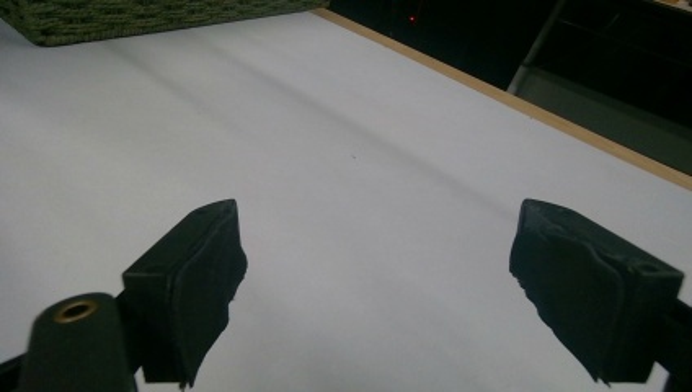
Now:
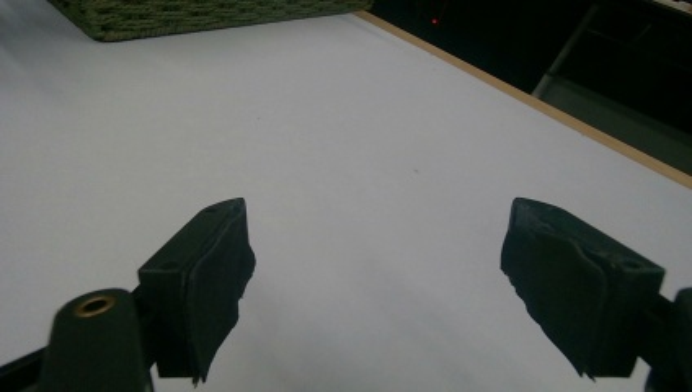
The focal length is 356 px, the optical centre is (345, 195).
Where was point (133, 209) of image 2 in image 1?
[57, 203]
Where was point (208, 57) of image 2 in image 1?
[153, 58]
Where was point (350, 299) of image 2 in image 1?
[270, 278]
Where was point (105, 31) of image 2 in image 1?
[45, 36]
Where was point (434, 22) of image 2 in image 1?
[412, 19]
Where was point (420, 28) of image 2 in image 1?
[397, 26]
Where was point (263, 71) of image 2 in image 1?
[210, 69]
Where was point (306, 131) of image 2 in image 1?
[246, 124]
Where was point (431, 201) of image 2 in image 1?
[367, 185]
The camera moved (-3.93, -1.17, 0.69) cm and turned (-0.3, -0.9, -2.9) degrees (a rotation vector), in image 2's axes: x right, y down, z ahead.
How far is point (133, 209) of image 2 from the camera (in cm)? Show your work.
Match in image 1: (57, 203)
Lens distortion: small
With the camera's turn undone = (57, 203) rotated by (0.3, 0.9, 2.9) degrees = (66, 187)
Shift in x = 66 - 133 = -67 px
Pixels from centre = 66 - 345 = -279 px
Depth = (focal length · move right - pixels from centre · move ahead) / shift = (356 · (-3.93) - (-279) · 0.69) / (-67) = (-1399.08 - (-192.51)) / (-67) = -1206.57 / (-67) = 18.0 cm
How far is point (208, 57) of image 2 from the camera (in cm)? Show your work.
Match in image 1: (153, 58)
Lens distortion: small
With the camera's turn undone = (153, 58) rotated by (0.3, 0.9, 2.9) degrees = (167, 48)
Shift in x = 167 - 208 = -41 px
Pixels from centre = 167 - 345 = -178 px
Depth = (focal length · move right - pixels from centre · move ahead) / shift = (356 · (-3.93) - (-178) · 0.69) / (-41) = (-1399.08 - (-122.82)) / (-41) = -1276.26 / (-41) = 31.1 cm
